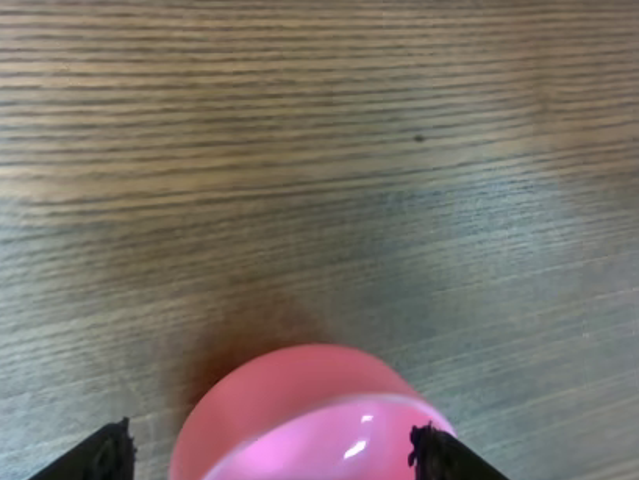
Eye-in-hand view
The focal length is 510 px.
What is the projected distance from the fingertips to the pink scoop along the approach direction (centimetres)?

3.8 centimeters

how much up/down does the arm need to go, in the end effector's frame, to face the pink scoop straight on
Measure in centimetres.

down: 4.8 centimeters

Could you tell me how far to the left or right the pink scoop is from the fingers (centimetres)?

right: 0.3 centimeters

